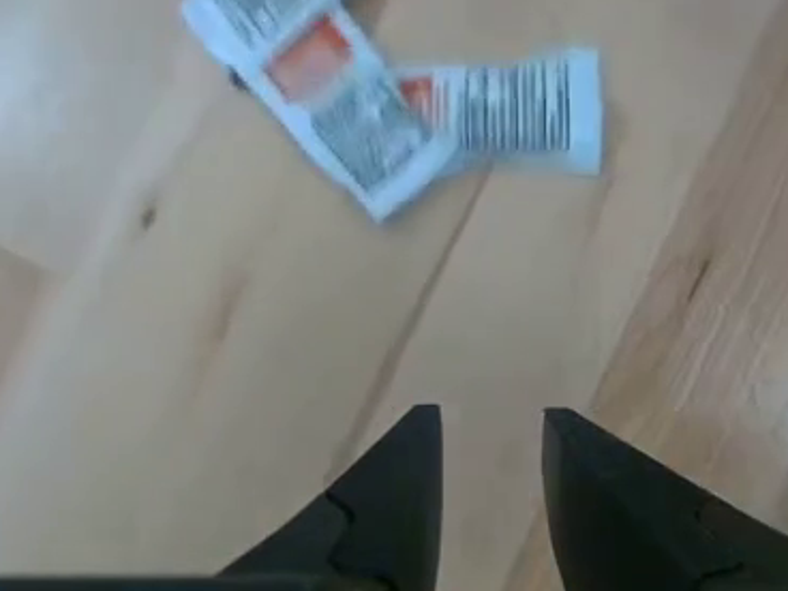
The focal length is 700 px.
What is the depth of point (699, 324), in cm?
15.4
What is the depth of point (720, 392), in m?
0.15
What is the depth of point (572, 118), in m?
0.16
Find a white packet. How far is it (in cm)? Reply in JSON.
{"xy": [519, 110], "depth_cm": 16.4}
